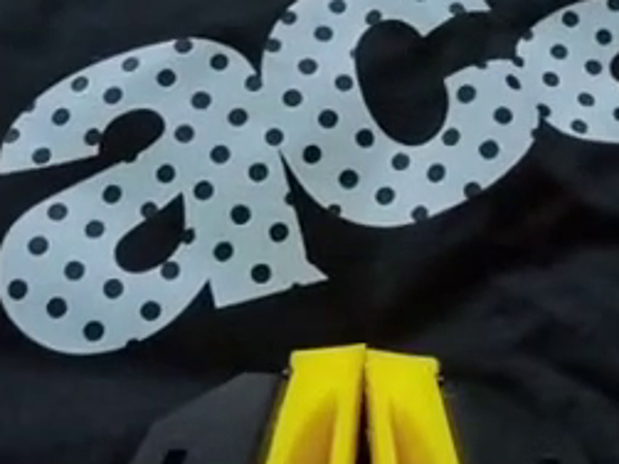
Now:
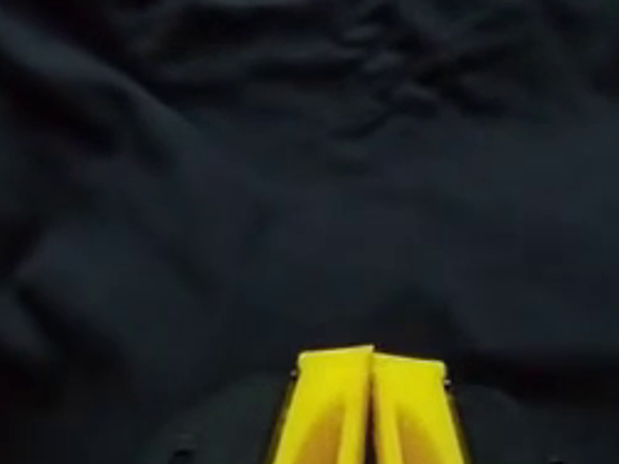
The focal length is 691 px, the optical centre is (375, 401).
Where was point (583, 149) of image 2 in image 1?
out of view
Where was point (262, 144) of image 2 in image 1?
out of view
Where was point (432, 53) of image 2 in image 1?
out of view
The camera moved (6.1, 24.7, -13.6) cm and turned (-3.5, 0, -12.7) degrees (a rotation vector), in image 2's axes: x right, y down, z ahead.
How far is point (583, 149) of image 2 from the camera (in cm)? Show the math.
Match in image 1: out of view, so can't triangulate
Estimated depth ≈ 31.7 cm
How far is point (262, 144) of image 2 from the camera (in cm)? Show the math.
Match in image 1: out of view, so can't triangulate
Estimated depth ≈ 30.6 cm
